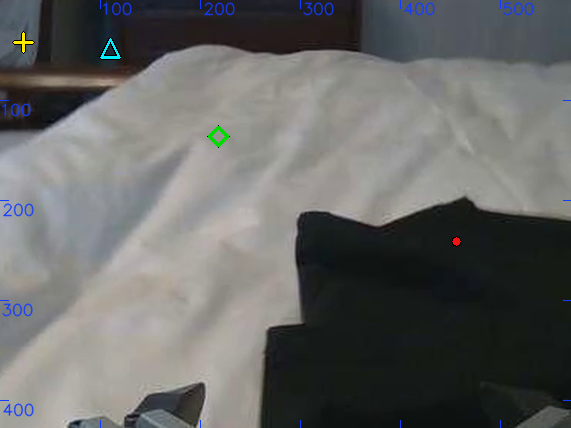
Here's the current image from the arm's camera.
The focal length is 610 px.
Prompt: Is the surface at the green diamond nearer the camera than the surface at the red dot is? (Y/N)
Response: N

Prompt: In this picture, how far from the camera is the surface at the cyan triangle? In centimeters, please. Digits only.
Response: 315

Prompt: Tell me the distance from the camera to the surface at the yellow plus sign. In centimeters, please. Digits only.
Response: 272

